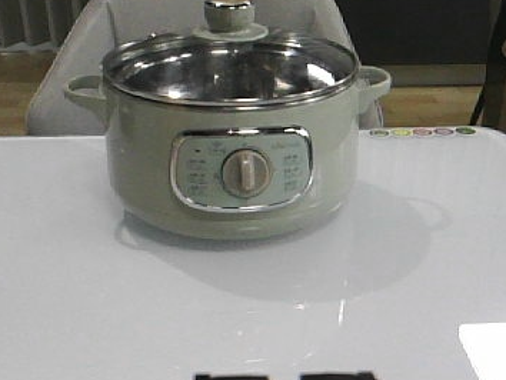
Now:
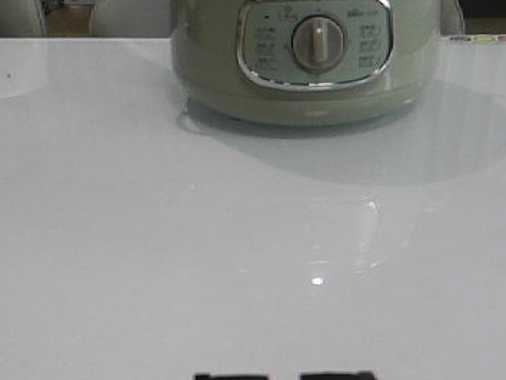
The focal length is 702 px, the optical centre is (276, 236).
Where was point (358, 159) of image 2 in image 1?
[286, 273]
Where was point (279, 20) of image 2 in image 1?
[209, 154]
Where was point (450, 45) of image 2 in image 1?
[370, 139]
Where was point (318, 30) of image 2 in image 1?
[245, 162]
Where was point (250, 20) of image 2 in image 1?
[182, 153]
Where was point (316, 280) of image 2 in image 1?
out of view
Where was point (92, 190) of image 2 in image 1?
[34, 319]
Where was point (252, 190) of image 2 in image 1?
[188, 313]
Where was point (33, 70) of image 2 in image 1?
out of view
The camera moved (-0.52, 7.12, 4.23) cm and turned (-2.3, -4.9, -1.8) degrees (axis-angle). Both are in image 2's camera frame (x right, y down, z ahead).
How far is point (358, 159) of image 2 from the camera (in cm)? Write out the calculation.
Same point in image 1: (286, 273)
Lens distortion: small
Corrected for the turn = (286, 273) rotated by (2.3, 4.9, 1.8) degrees = (345, 246)
Parallax in y = 246 - 159 = 87 px
Pixels from centre = 246 - 236 = 10 px
Depth = (focal length * move down - pixels from centre * move ahead) / parallax = (702 * 7.12 - 10 * 4.23) / 87 = (4998.24 - 42.3) / 87 = 4955.94 / 87 = 57.0 cm
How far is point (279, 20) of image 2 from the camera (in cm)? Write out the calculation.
Same point in image 1: (209, 154)
Lens distortion: small
Corrected for the turn = (209, 154) rotated by (2.3, 4.9, 1.8) degrees = (272, 125)
Parallax in y = 125 - 20 = 105 px
Pixels from centre = 125 - 236 = -111 px
Depth = (focal length * move down - pixels from centre * move ahead) / parallax = (702 * 7.12 - (-111) * 4.23) / 105 = (4998.24 - (-469.53)) / 105 = 5467.77 / 105 = 52.1 cm
